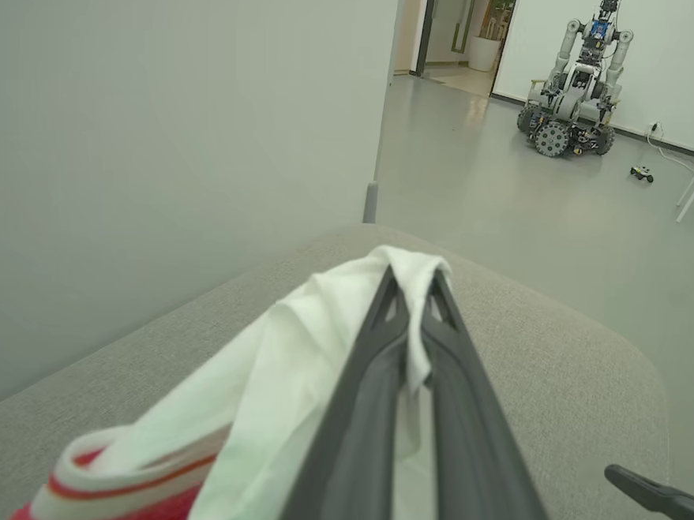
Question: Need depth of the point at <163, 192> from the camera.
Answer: 656 mm

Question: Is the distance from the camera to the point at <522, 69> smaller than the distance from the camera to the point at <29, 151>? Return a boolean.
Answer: False

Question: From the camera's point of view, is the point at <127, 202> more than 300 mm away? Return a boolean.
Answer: True

